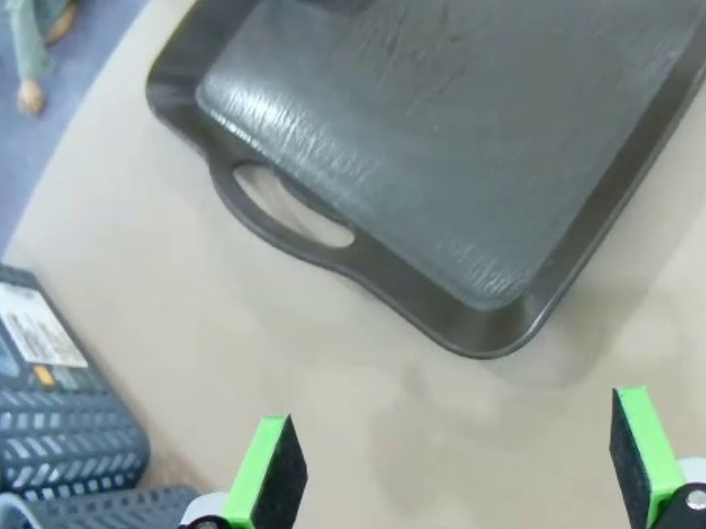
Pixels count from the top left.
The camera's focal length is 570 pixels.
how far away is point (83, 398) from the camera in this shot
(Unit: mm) 321mm
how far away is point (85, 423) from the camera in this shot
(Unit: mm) 301mm
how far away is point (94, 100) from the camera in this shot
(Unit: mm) 406mm
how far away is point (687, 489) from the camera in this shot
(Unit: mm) 84mm
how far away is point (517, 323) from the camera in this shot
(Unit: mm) 242mm
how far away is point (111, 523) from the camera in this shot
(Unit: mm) 243mm
